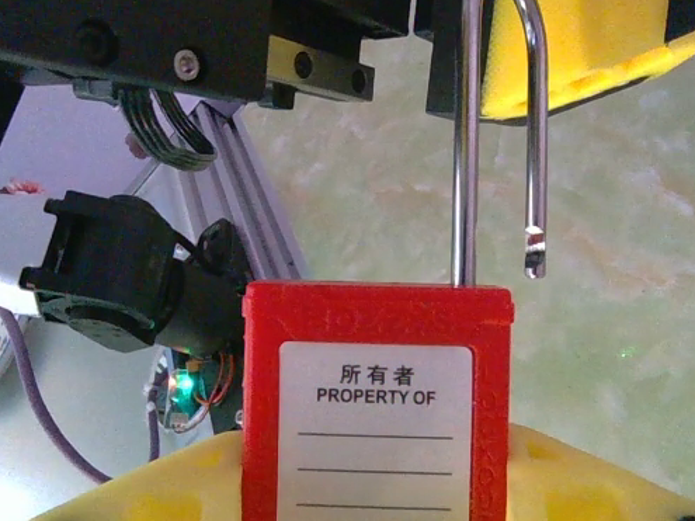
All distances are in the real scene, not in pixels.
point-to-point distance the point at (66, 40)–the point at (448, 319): 6.6cm
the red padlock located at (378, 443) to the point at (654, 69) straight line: 9.6cm
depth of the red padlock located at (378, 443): 7.6cm
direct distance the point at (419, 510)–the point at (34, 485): 61.4cm
